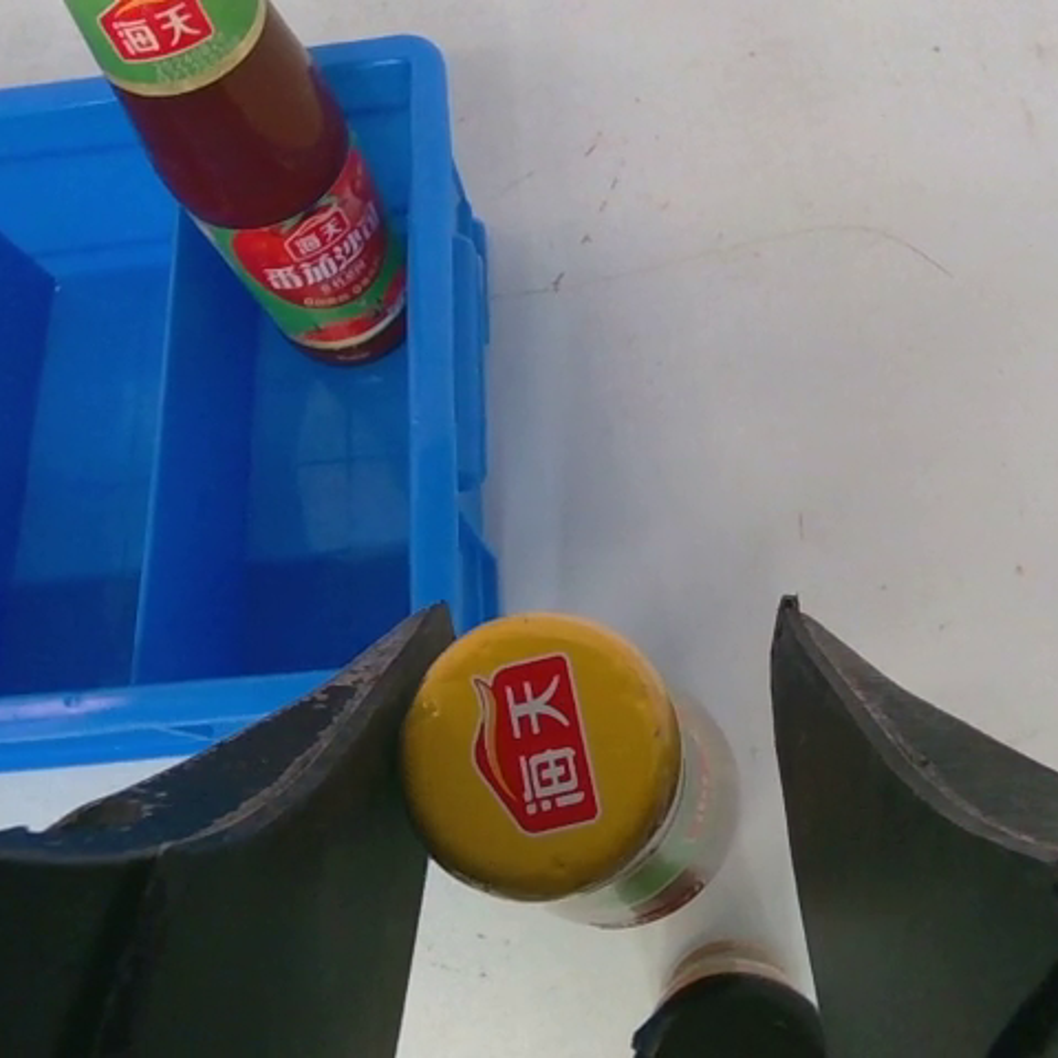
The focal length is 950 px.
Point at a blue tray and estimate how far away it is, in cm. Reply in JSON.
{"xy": [181, 505], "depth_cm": 27.6}
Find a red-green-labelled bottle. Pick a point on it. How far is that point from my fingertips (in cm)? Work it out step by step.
Where the fingertips would meet: at (610, 637), depth ≈ 14.9 cm
Red-green-labelled bottle: at (206, 65), depth ≈ 21.5 cm
Forward = object depth − fingertip depth = 21.5 − 14.9 = 6.6 cm
Right of the fingertips ≈ -9.3 cm
Down from the fingertips ≈ -12.3 cm
Total distance = √(forward² + right² + down²) = √(6.6² + (-9.3)² + (-12.3)²) = 16.8 cm
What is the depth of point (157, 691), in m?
0.222
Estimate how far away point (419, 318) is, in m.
0.249
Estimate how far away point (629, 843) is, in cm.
10.3
